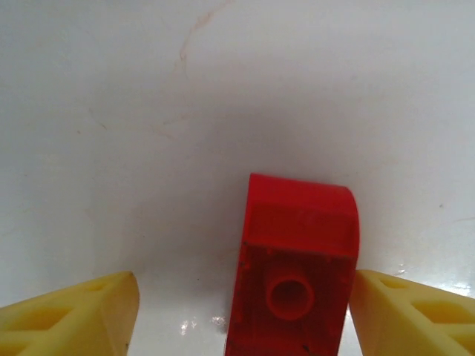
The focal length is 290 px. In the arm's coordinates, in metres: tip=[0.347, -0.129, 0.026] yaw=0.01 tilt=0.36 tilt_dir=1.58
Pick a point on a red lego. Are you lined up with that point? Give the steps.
Red lego: pixel (300, 241)
Going straight down, the gripper lands at: (242, 286)
Gap right in the image ≈ 0.016 m
Gap up in the image ≈ 0.018 m
Image right, in the arm's axes = (cos(yaw), sin(yaw)) = (cos(0.01), sin(0.01)) = (1.000, 0.010)
Image up, in the arm's axes = (-sin(yaw), cos(yaw)) = (-0.010, 1.000)
Move = gap right × image right + gap up × image up = 0.016 × (1.000, 0.010) + 0.018 × (-0.010, 1.000) = (0.016, 0.018) m
Target = tip + move = (0.347, -0.129) + (0.016, 0.018) = (0.363, -0.111) m
Length of the move = √(0.016² + 0.018²) = 0.024 m
Lined up (within 0.02 m)? 0.024 ≥ 0.02, so no
